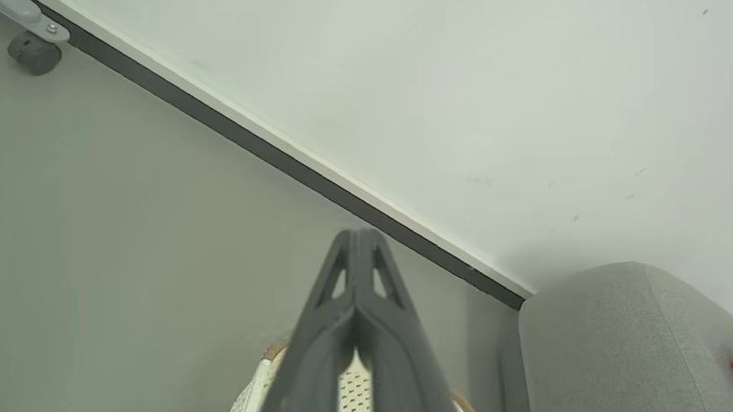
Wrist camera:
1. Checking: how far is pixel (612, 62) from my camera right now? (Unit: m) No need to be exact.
0.62 metres
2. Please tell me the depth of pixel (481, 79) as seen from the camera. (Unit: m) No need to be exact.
0.65 metres
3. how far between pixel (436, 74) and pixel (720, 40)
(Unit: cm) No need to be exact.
38 centimetres
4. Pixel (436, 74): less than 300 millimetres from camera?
no
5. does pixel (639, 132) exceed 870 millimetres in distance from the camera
no
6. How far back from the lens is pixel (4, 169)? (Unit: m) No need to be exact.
0.51 metres
